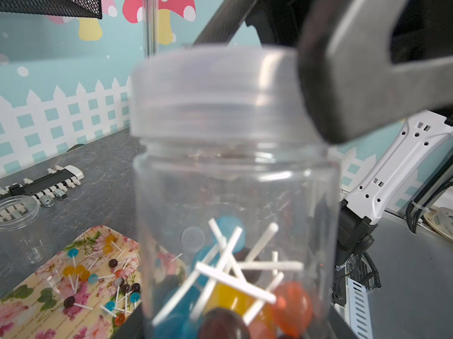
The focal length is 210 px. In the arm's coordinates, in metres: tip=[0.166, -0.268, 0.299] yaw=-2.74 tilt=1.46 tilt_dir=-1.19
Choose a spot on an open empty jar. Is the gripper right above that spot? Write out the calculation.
Open empty jar: at (13, 212)
Spot straight below the gripper: below the image
Error right in the image ≈ -0.287 m
Error up in the image ≈ 0.162 m
Image right, in the arm's axes = (cos(yaw), sin(yaw)) = (cos(-2.74), sin(-2.74)) = (-0.920, -0.391)
Image up, in the arm's axes = (-sin(yaw), cos(yaw)) = (0.391, -0.920)
Move = error right × image right + error up × image up = -0.287 × (-0.920, -0.391) + 0.162 × (0.391, -0.920) = (0.327, -0.037) m
Goal = tip + move = (0.166, -0.268) + (0.327, -0.037) = (0.493, -0.305) m
Distance to move = √(0.327² + (-0.037)²) = 0.329 m
Lined up (within 0.02 m)? 0.329 ≥ 0.02, so no
